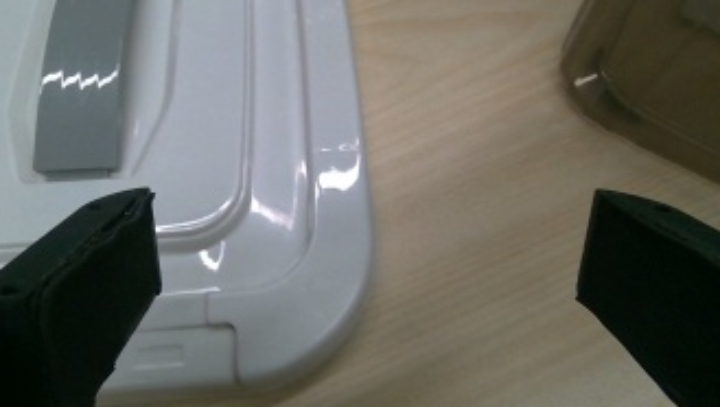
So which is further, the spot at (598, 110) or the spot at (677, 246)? the spot at (598, 110)
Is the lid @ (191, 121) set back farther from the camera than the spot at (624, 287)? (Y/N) Y
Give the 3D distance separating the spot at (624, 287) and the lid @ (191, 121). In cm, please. ~12.7 centimeters
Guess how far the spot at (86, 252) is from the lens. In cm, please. ~6.7 centimeters
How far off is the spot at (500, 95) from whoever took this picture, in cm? ~17.7 centimeters
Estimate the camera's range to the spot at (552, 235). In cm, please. ~15.4 centimeters
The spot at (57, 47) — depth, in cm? ~14.1 centimeters
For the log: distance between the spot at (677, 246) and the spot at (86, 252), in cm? ~8.8 centimeters
